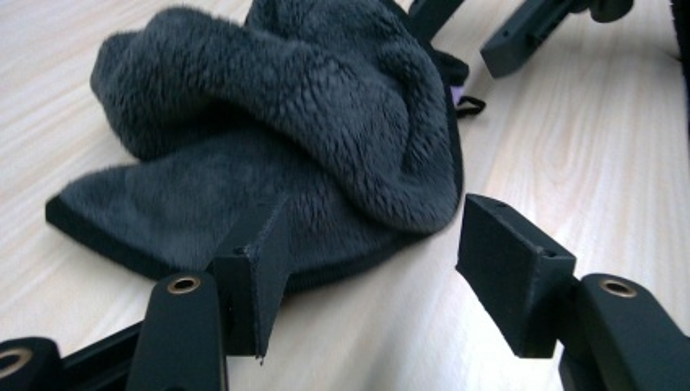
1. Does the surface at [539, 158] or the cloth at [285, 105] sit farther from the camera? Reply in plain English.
Looking at the surface at [539, 158] and the cloth at [285, 105], the one further back is the surface at [539, 158].
